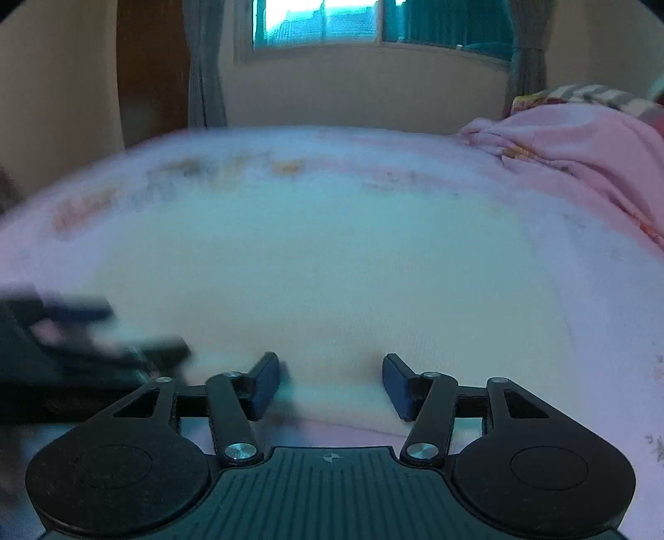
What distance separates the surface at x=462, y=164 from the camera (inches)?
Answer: ~20.1 inches
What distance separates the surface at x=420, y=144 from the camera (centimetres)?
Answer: ~66.8 centimetres
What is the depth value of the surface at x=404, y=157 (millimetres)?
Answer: ~527 millimetres
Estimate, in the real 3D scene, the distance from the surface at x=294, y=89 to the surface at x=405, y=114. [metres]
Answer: ~0.638 metres
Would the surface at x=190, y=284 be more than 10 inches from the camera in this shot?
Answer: No
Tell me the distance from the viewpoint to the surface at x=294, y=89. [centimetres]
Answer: ~149.4 centimetres
